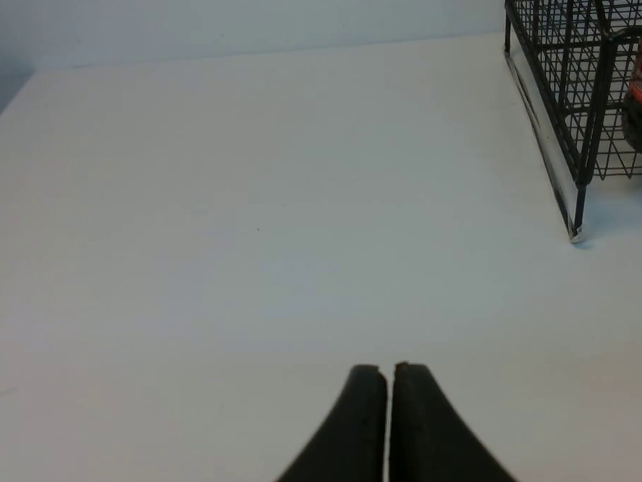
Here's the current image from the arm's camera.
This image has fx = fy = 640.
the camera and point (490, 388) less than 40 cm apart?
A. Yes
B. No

A. Yes

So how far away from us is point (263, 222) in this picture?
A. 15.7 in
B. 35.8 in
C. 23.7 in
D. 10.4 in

A. 15.7 in

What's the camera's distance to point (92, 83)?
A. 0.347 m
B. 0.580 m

B. 0.580 m

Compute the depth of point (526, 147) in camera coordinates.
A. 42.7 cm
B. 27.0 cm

A. 42.7 cm

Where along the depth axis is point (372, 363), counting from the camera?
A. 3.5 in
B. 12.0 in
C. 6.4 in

B. 12.0 in

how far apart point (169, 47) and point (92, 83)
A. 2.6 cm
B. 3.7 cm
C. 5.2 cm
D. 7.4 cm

D. 7.4 cm

